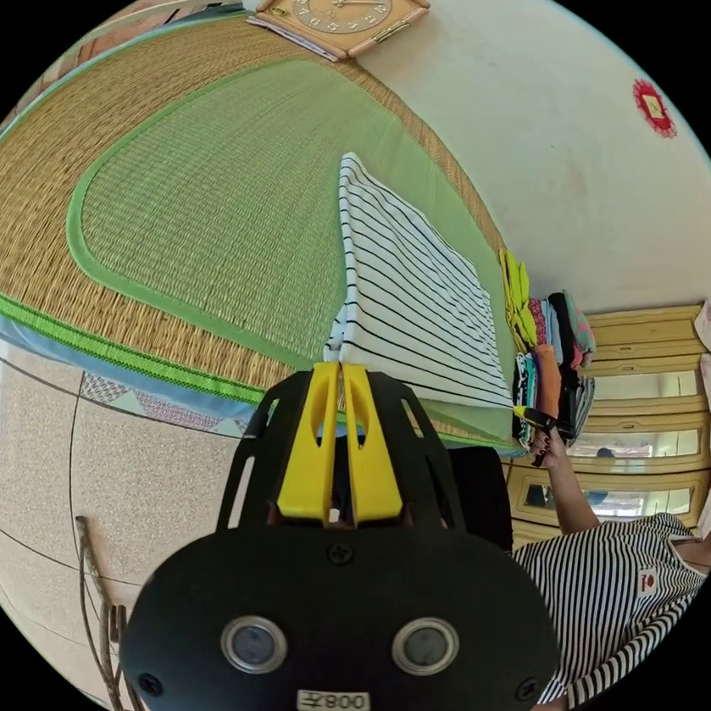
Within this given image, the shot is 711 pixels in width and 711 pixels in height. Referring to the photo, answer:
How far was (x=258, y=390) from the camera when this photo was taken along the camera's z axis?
0.624 feet

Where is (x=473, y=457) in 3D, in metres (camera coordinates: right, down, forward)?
(0.303, 0.251, 0.531)

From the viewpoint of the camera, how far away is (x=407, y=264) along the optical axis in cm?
35.4

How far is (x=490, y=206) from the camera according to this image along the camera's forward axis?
85.8 centimetres

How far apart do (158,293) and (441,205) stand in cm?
61.8

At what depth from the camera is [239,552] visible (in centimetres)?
4.0

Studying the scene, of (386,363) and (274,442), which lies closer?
(274,442)

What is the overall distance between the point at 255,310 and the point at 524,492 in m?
1.88

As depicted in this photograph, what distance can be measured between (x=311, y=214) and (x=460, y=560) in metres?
0.31

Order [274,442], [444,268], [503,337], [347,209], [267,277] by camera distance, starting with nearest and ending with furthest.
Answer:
[274,442] < [267,277] < [347,209] < [444,268] < [503,337]

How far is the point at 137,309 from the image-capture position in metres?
0.13

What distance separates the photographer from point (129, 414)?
43.8 centimetres

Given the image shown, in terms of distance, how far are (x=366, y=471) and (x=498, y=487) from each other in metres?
0.62

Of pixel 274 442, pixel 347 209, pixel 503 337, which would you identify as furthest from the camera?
pixel 503 337

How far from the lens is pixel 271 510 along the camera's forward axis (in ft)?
0.18

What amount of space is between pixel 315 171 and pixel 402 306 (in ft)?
0.73

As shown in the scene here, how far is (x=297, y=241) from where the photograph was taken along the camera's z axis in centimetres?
23.4

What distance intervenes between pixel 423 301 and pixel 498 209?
36.45 inches

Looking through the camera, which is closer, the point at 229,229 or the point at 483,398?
the point at 229,229

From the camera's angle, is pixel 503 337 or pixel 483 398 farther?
pixel 503 337

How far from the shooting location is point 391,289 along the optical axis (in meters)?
0.32

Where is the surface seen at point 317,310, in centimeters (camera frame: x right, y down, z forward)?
(-3.9, -4.7, 24.3)

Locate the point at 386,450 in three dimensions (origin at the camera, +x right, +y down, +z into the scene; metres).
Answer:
(0.011, 0.032, 0.076)
